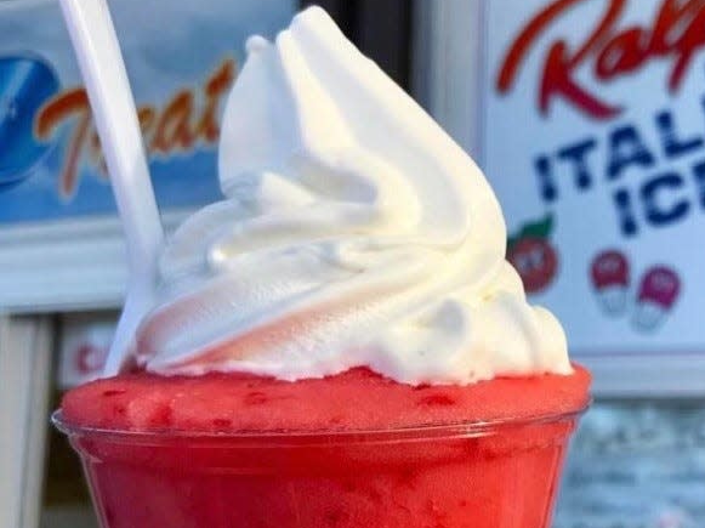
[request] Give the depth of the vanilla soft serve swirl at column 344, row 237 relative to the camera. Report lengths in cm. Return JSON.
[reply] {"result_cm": 30.3}
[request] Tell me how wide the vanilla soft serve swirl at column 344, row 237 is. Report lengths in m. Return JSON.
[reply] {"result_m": 0.077}
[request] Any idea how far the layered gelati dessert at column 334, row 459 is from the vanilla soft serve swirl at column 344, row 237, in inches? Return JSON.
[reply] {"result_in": 1.9}
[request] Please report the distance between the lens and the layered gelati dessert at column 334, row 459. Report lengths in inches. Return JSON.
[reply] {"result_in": 10.8}
